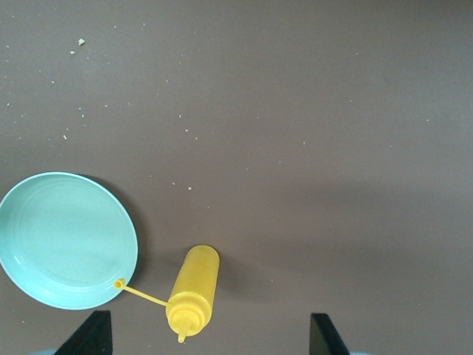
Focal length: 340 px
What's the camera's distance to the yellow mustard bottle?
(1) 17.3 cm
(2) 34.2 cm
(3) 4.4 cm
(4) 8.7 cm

2

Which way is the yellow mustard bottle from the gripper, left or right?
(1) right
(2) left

2

